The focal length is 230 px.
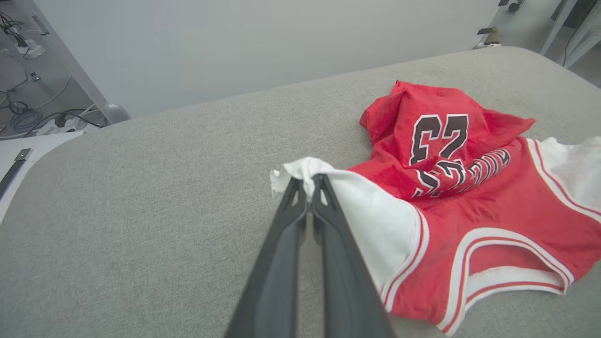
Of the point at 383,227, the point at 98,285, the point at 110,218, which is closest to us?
the point at 383,227

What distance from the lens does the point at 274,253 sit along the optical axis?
2.58 inches

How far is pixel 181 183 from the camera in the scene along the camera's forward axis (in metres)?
0.274

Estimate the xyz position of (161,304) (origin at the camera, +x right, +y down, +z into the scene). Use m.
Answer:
(-0.125, 0.129, 0.200)

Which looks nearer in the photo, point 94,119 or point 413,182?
point 413,182

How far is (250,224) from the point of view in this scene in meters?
0.244

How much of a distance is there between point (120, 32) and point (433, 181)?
61.1cm

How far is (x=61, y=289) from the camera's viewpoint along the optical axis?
20.6cm

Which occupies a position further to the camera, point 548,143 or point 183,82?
point 183,82

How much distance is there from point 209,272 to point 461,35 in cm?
98.0

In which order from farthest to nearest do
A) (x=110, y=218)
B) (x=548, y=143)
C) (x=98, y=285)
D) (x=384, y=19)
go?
1. (x=384, y=19)
2. (x=548, y=143)
3. (x=110, y=218)
4. (x=98, y=285)

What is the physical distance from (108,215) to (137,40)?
40.5 centimetres

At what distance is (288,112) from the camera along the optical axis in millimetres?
357

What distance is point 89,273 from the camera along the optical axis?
215 millimetres

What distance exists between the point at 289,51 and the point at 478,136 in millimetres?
477

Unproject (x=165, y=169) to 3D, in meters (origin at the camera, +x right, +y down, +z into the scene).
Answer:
(-0.172, 0.010, 0.288)

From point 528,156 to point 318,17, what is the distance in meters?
0.504

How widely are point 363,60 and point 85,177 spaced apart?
70.8cm

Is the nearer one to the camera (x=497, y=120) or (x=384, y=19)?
(x=497, y=120)

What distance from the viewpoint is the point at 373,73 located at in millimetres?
445

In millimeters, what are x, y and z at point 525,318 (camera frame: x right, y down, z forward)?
(214, 151, 203)

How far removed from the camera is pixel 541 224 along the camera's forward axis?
0.784 feet

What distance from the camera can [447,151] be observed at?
0.260m
